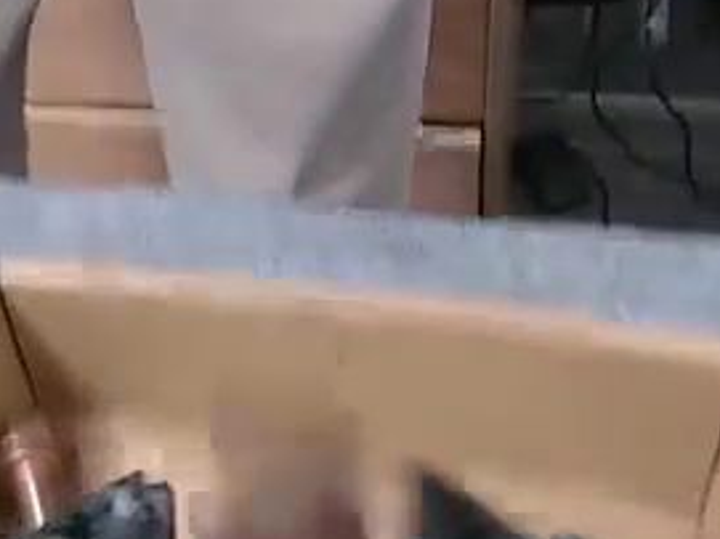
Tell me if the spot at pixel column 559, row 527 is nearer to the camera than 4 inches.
Nope
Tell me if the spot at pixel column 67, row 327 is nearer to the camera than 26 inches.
Yep
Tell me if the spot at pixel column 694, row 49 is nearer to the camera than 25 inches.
Nope
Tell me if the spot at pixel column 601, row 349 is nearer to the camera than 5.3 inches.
Nope
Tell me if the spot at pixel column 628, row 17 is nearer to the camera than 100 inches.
Yep
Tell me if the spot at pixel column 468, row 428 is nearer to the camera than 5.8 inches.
Nope
